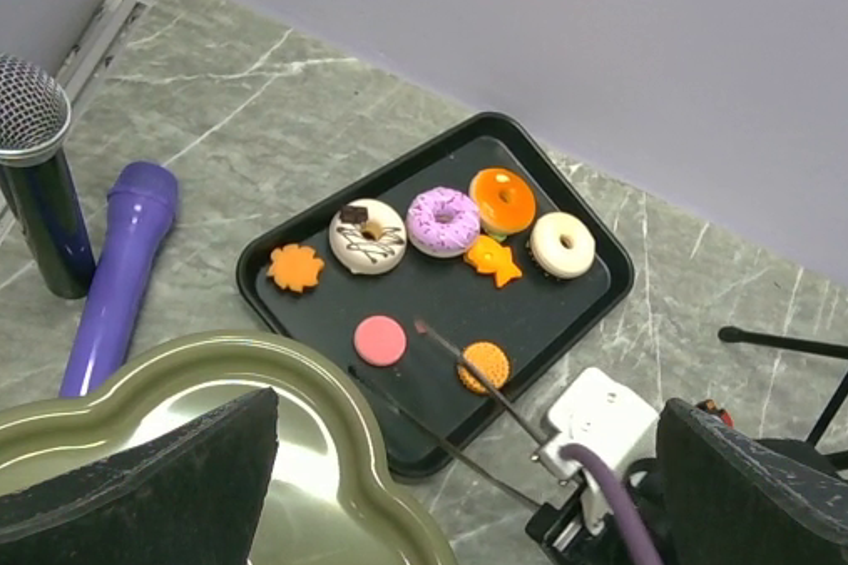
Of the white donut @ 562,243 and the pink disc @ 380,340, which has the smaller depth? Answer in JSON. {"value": "pink disc"}
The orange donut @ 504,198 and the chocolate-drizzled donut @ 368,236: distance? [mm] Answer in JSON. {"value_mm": 140}
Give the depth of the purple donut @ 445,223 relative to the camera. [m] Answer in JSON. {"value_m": 0.602}
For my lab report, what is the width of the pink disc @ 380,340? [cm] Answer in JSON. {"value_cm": 4.6}
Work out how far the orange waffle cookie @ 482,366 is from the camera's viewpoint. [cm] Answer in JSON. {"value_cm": 58.9}
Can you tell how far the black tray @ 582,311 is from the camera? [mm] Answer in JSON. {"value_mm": 668}
